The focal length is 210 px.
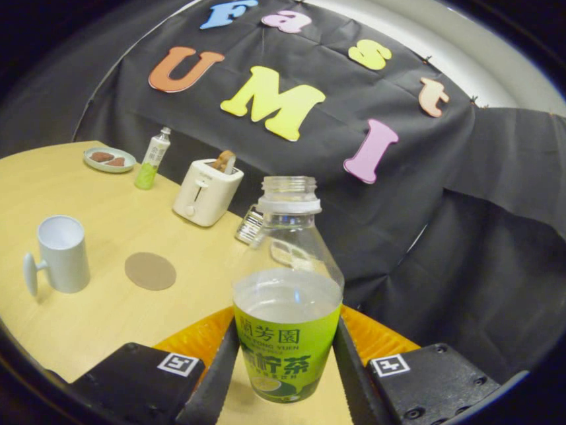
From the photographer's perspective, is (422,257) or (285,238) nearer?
(285,238)

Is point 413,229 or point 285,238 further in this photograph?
point 413,229

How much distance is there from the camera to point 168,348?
0.245 ft

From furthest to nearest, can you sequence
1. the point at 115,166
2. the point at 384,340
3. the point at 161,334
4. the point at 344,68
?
the point at 344,68
the point at 115,166
the point at 161,334
the point at 384,340

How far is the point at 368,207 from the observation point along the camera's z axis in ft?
2.848

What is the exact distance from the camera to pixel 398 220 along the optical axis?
0.885m

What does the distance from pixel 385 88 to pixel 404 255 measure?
3.052 ft

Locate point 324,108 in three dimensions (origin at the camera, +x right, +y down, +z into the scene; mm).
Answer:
(162, -483, 746)

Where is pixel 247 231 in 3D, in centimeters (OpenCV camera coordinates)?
(-9.9, 6.1, 59.3)

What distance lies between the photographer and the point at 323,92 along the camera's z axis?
0.725 metres

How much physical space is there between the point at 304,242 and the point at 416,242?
3.265ft

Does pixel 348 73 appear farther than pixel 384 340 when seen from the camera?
Yes

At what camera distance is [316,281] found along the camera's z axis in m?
0.101

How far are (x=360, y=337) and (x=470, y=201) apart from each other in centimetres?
96.9

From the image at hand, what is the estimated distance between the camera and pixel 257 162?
0.789 m

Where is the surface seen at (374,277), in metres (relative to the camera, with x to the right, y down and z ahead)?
(0.462, 0.373, 0.954)

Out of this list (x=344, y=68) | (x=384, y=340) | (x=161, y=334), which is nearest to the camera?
(x=384, y=340)

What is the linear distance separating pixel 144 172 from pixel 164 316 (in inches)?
19.91

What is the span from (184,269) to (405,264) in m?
0.931

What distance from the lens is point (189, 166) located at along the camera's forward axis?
771mm

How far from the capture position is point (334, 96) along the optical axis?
2.401 ft

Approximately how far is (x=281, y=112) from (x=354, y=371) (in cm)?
86.2

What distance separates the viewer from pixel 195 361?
64 mm
